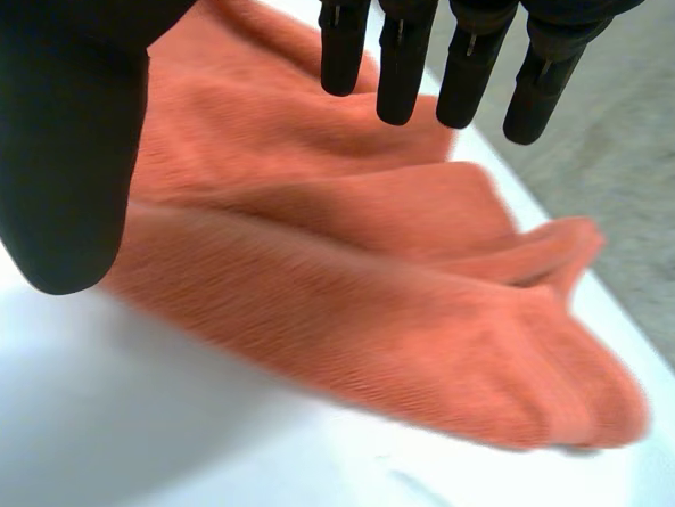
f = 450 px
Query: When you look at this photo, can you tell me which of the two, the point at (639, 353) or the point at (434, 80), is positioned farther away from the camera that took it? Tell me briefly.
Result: The point at (434, 80) is further away.
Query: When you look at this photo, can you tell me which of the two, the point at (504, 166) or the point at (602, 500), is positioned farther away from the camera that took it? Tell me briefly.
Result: The point at (504, 166) is further away.
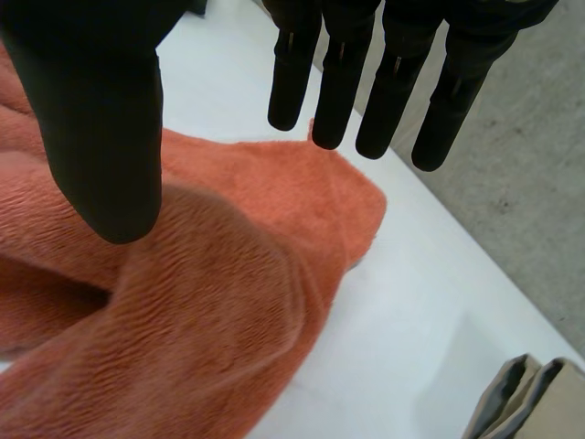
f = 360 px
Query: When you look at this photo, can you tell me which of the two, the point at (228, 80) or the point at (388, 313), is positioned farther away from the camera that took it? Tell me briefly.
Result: The point at (228, 80) is further away.
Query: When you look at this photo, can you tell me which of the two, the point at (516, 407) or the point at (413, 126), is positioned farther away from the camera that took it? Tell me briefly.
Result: The point at (413, 126) is further away.
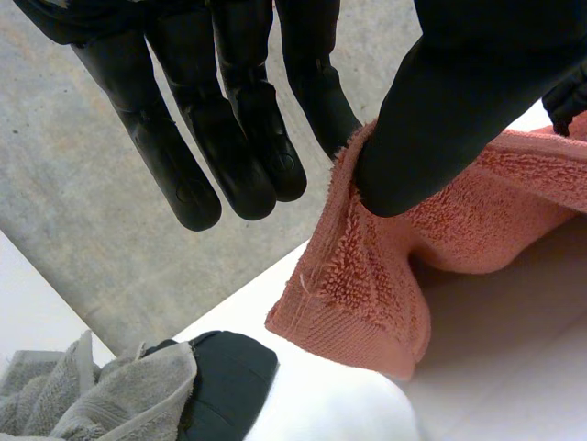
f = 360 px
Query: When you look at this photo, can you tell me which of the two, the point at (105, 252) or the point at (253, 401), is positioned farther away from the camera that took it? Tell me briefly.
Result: The point at (105, 252) is further away.
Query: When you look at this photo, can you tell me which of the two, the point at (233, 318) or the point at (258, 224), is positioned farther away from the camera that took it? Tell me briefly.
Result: The point at (258, 224) is further away.
